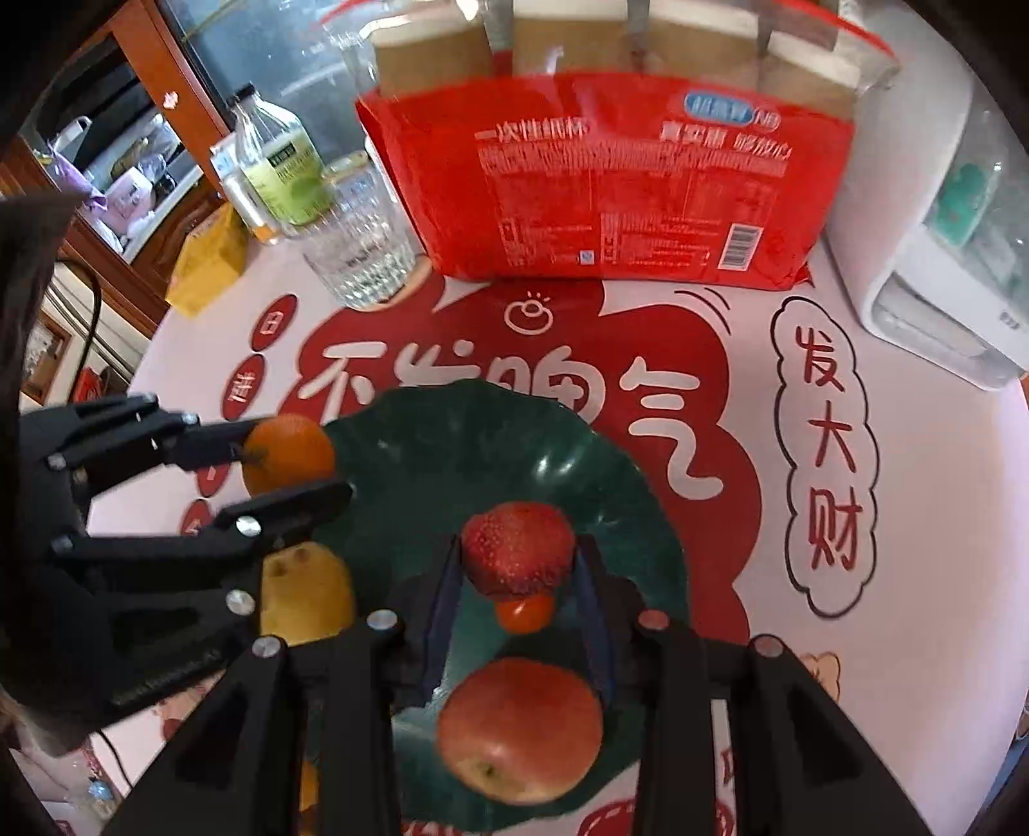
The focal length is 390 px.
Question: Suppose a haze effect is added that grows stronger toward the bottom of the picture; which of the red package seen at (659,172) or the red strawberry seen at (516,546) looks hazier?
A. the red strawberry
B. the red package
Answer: A

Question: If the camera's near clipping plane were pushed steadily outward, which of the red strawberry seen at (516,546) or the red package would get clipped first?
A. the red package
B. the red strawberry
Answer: B

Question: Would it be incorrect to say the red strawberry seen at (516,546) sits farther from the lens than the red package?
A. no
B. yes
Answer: B

